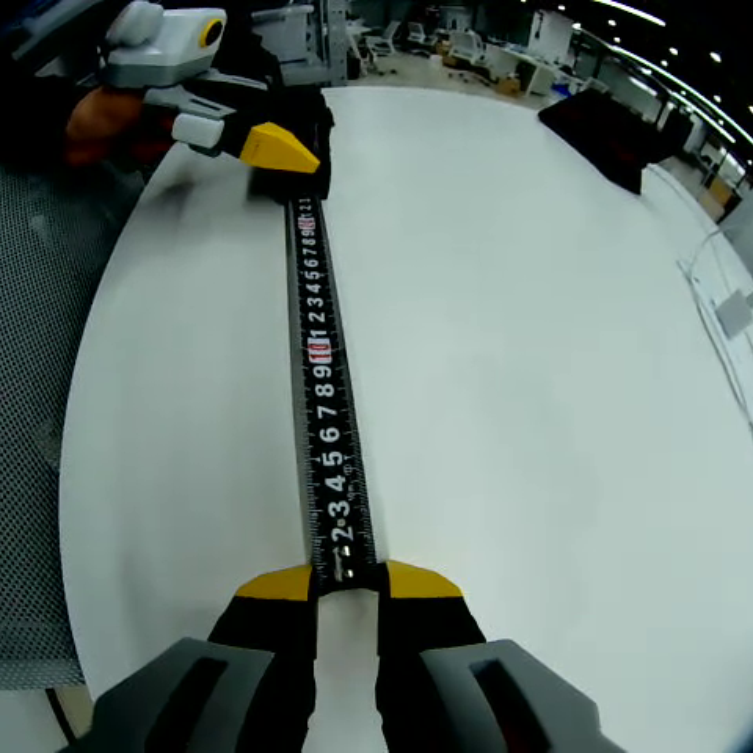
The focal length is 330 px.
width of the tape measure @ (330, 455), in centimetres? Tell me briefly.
The tape measure @ (330, 455) is roughly 2.3 cm across.
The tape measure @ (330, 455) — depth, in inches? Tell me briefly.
The range from the camera to the tape measure @ (330, 455) is 4.8 in.
